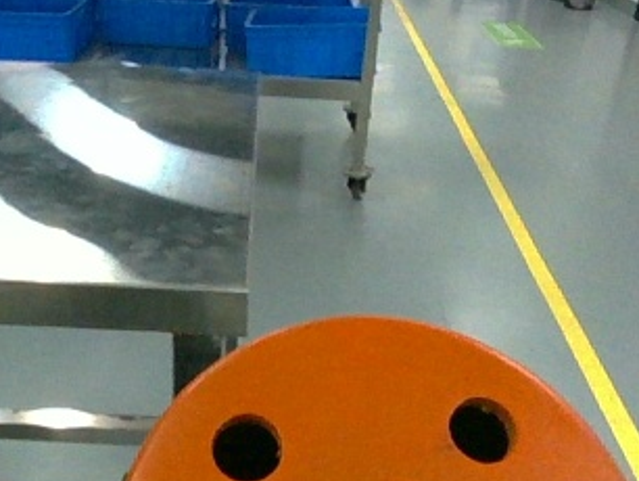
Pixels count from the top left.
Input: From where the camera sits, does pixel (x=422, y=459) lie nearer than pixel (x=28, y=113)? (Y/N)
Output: Y
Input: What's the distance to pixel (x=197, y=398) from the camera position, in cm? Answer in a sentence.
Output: I'd estimate 7.0 cm.
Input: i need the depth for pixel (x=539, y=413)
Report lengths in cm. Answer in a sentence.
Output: I'd estimate 7.3 cm.
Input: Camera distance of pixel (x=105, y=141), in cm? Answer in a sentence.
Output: Pixel (x=105, y=141) sits about 88.4 cm away.
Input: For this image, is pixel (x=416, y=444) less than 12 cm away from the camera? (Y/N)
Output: Y
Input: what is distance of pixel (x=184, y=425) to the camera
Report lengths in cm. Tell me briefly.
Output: Estimated at 6.9 cm.
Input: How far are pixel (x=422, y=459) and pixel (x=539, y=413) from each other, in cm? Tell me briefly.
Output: Roughly 1.1 cm.
